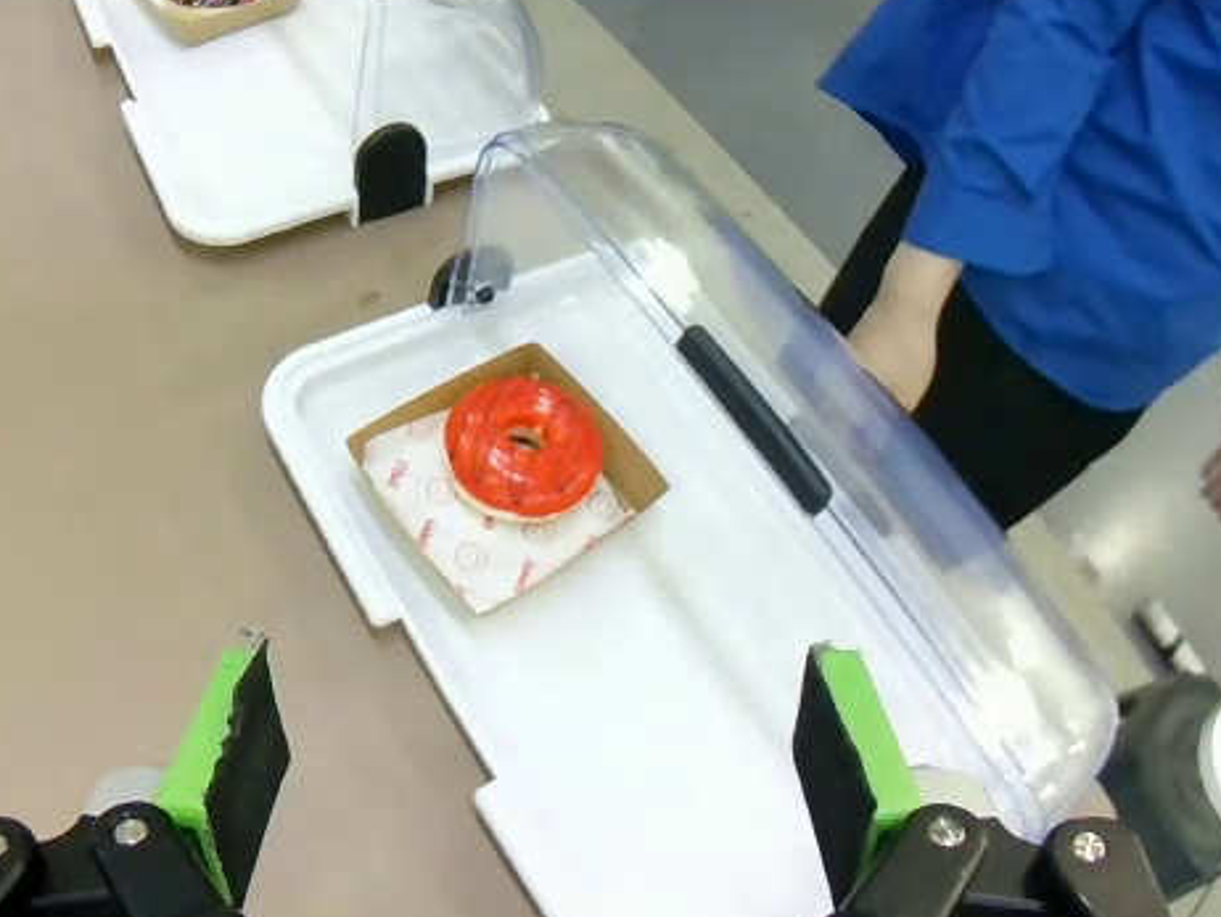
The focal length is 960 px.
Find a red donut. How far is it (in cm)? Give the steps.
Location: (527, 453)
Edges: (447, 447), (601, 447)
Apparent span = 601 - 447 = 154 px
Physical span ≈ 8.8 cm
Depth = focal length × physical span / apparent span = 960 × 8.8 / 154 = 54.9 cm
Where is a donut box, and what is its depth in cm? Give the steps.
Location: (492, 558)
Edges: (450, 382), (570, 562)
Apparent span = √((570 - 450)² + (562 - 382)²) = 216 px
Physical span ≈ 12.8 cm
Depth = focal length × physical span / apparent span = 960 × 12.8 / 216 = 56.9 cm
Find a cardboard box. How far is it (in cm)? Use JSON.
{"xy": [191, 27], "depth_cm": 74.6}
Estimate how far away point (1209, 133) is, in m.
0.485
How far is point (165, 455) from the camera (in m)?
0.544
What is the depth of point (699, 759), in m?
0.481
